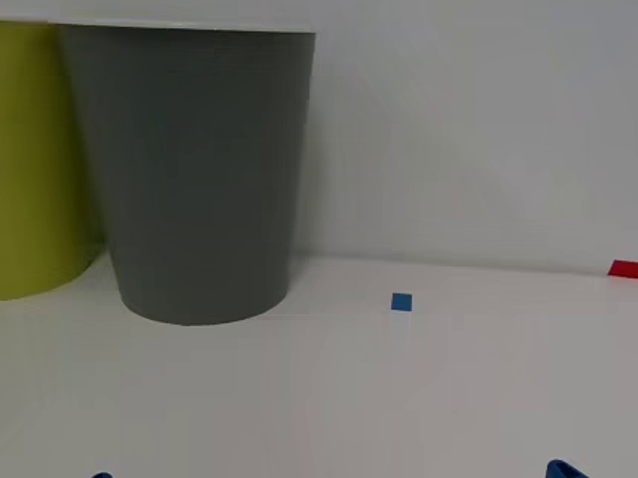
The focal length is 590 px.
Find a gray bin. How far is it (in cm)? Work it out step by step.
Position in the image: (195, 167)
Edges: (177, 322), (188, 30)
Apparent span = sqrt((188 - 177)^2 + (322 - 30)^2) = 292 px
Real span ≈ 22.4 cm
Distance from the camera = focal length * real span / apparent span = 590 * 22.4 / 292 = 45.3 cm
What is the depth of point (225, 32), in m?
0.38
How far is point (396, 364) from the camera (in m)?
0.45
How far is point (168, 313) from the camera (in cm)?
48.8
